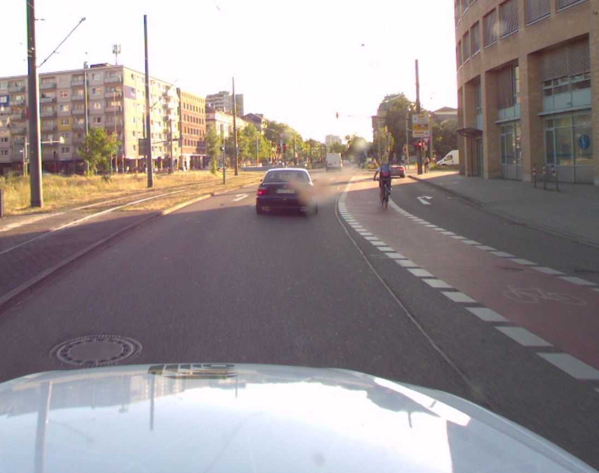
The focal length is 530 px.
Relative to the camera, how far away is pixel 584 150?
28.6m

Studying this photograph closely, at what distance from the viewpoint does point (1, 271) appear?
7.09 metres

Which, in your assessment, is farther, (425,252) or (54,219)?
(54,219)

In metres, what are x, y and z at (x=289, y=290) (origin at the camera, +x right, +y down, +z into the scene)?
(-0.20, 0.63, 6.76)

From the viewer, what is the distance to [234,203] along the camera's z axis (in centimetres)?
2075

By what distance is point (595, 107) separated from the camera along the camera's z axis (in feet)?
86.4

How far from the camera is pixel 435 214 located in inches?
694

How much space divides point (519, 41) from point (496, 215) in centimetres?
1799

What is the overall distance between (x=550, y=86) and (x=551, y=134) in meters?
2.44

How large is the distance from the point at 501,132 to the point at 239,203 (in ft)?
72.2

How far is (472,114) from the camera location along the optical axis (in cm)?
4176

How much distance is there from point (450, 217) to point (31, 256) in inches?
466

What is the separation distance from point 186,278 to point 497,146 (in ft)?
108

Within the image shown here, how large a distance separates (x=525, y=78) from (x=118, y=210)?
24.1m

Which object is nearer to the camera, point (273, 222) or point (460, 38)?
point (273, 222)

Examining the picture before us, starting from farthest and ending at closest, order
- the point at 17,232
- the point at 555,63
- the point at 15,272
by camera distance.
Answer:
the point at 555,63 > the point at 17,232 > the point at 15,272

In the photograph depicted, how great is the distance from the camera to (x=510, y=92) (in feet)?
114

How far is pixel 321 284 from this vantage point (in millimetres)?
7160

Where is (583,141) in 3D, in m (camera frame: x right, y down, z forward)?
(13.03, -4.71, 28.56)

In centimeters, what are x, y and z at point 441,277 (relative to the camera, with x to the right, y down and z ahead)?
(178, 49, 784)

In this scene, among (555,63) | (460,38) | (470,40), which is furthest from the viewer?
(460,38)

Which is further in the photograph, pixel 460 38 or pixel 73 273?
pixel 460 38

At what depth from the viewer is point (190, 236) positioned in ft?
37.3
